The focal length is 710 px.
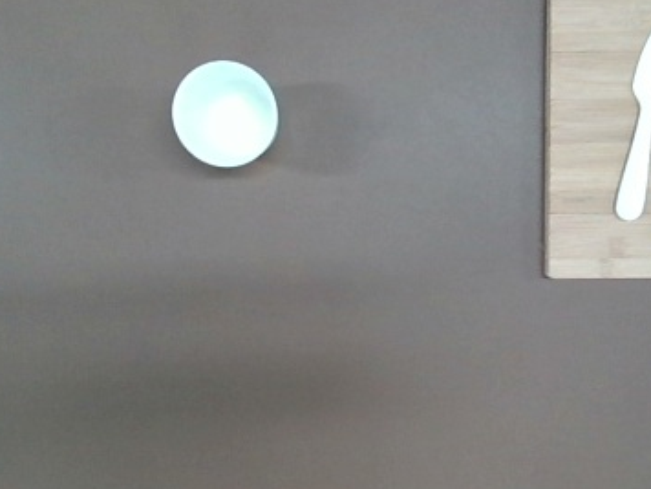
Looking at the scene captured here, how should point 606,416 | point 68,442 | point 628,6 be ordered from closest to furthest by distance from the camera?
point 628,6, point 606,416, point 68,442

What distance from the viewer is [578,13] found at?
56.2cm

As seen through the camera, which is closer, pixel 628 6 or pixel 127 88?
pixel 628 6

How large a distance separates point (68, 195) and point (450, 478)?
41.3 centimetres

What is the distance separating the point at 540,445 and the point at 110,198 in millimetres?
430

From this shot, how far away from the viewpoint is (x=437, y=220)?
598 mm

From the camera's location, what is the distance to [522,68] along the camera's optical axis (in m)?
0.581

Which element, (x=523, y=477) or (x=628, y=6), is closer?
(x=628, y=6)

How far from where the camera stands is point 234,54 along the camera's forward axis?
1.978 ft

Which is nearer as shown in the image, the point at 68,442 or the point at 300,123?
the point at 300,123

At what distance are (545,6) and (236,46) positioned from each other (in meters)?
0.259

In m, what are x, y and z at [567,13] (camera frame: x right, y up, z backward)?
(0.197, 0.188, -0.563)

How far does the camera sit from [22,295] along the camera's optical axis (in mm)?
636

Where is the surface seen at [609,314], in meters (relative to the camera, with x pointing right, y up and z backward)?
(0.245, -0.060, -0.590)

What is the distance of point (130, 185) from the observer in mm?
620

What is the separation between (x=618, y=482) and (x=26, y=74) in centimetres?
62.1

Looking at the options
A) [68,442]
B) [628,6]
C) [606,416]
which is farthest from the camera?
[68,442]

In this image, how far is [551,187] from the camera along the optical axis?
57.5 centimetres

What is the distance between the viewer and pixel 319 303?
613mm

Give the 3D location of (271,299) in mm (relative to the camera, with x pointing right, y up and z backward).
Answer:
(-45, -48, -616)

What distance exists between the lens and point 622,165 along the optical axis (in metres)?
0.567

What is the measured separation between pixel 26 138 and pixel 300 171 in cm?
23.5

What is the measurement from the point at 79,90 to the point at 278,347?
0.275m
